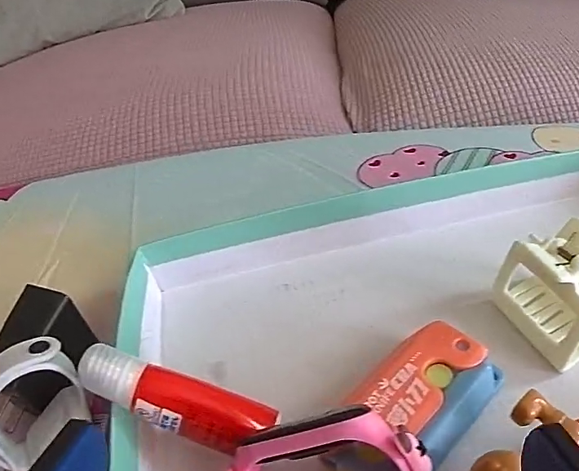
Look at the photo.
**how far behind point (101, 160), depth-wise, is point (228, 14)?**
Around 298 millimeters.

**Q: distance between point (69, 237) and point (9, 37)?**
Around 623 millimeters.

**depth from camera for point (9, 37)**
Around 709 millimeters.

**Which is the more faraway one, point (146, 167) or point (69, 237)?**
Point (146, 167).

**Distance between point (101, 160) and point (180, 331) please**
Around 253 millimeters.

